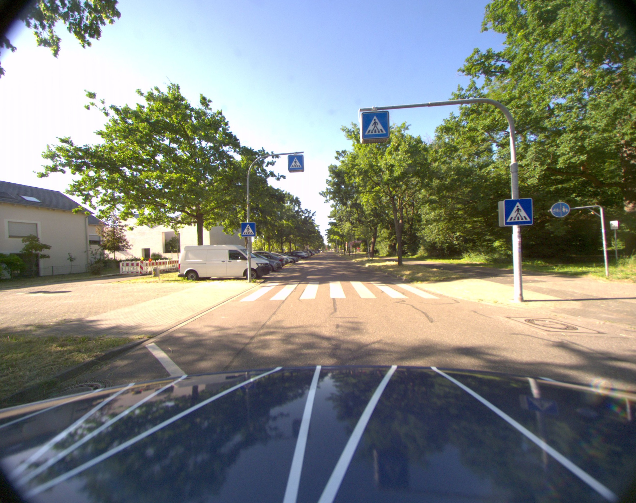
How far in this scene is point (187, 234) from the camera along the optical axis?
43609 mm

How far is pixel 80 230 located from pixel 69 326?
1133 inches

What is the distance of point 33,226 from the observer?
2175 cm

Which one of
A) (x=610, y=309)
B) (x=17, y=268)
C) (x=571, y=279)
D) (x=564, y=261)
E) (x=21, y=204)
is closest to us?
(x=610, y=309)

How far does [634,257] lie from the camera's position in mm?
13320

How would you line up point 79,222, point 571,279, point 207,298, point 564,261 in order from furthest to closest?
point 79,222 > point 564,261 > point 571,279 > point 207,298

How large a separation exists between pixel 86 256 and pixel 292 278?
27645 millimetres

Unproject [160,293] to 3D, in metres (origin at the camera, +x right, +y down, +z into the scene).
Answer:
(-7.01, 1.72, 9.84)

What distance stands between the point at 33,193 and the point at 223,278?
28387mm

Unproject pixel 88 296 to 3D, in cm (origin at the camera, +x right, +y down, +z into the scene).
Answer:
(-986, 182, 955)

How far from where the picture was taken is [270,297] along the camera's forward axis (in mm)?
8395

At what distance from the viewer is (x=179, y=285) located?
38.7ft

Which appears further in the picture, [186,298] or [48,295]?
[48,295]

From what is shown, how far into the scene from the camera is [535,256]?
632 inches

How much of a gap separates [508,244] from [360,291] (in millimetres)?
16989

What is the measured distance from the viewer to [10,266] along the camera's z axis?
62.0ft

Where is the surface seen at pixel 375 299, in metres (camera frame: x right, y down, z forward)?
(1.92, 1.53, 7.60)

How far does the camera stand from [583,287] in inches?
320

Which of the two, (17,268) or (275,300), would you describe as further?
(17,268)

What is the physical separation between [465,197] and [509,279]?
9.52m

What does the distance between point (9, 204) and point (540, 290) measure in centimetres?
3839

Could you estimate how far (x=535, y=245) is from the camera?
52.8 ft
